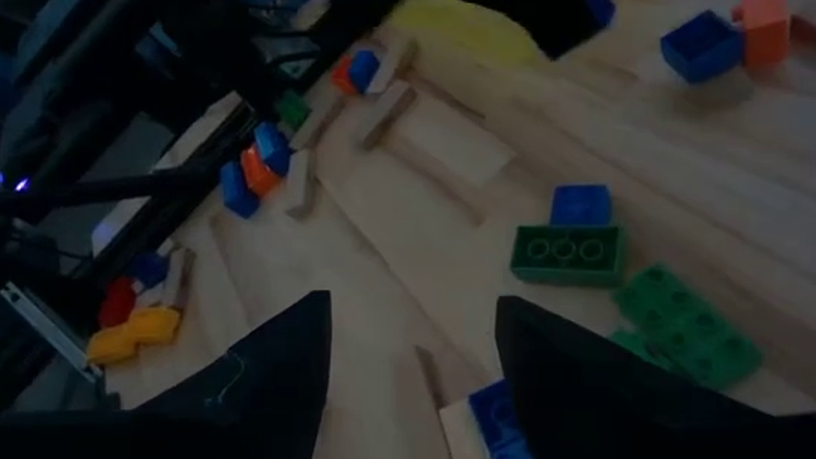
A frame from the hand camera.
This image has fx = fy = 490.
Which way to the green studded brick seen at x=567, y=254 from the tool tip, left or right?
right
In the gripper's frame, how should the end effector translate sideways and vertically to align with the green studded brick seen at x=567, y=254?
4.3 in right, then 2.6 in down.
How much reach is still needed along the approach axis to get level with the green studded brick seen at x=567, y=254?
7.2 in forward.
